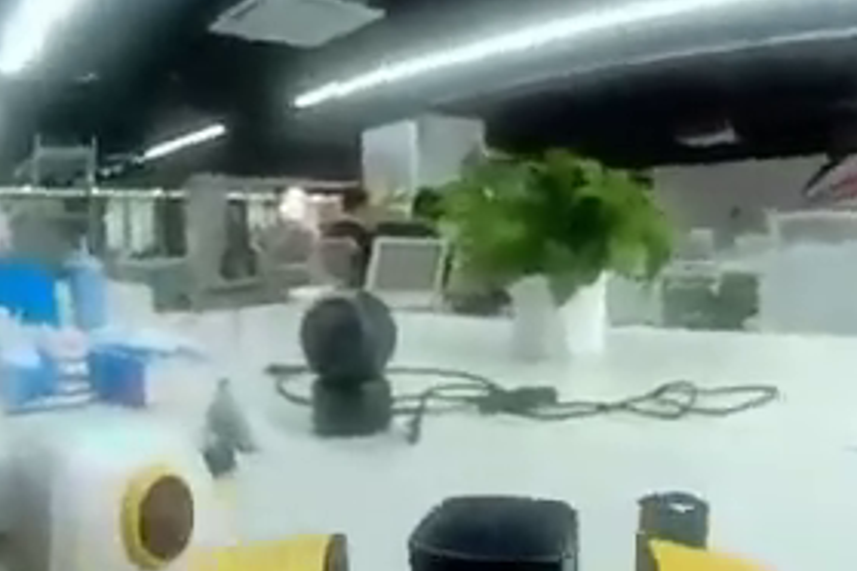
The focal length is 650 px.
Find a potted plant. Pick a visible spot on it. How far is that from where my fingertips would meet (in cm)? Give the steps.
Where the fingertips would meet: pixel (574, 499), depth: about 12.8 cm
Potted plant: pixel (539, 228), depth: about 87.8 cm
Forward = object depth - fingertip depth = 87.8 - 12.8 = 75.0 cm
Right of the fingertips: about 1.4 cm
Down from the fingertips: about -6.4 cm
Distance = sqrt(forward^2 + right^2 + down^2) = sqrt(75.0^2 + 1.4^2 + (-6.4)^2) = 75.3 cm
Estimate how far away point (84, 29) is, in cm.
353.3
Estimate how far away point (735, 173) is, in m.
4.916
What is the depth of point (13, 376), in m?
0.551
